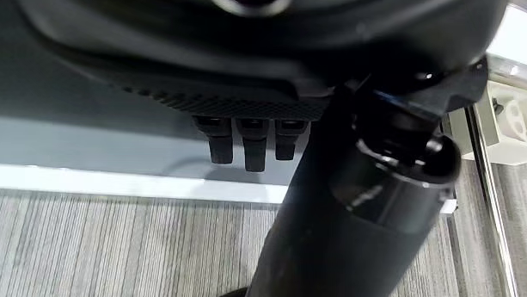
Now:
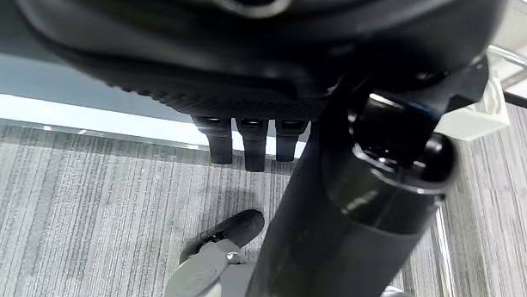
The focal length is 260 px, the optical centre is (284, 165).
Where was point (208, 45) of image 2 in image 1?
on the gripper
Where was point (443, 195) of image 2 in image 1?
on the gripper
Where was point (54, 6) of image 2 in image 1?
on the gripper
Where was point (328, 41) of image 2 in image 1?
on the gripper
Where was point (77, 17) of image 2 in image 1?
on the gripper
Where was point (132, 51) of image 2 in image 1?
on the gripper
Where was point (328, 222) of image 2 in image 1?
on the gripper
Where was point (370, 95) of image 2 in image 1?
moved
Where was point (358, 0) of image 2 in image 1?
on the gripper
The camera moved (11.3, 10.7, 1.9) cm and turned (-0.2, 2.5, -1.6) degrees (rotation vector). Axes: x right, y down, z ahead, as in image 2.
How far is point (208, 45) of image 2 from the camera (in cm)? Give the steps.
Same point in image 1: it moves with the camera, so can't triangulate
Depth by eye ~ 5.2 cm
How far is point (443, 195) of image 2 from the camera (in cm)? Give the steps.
Same point in image 1: it moves with the camera, so can't triangulate
Depth by eye ~ 6.5 cm
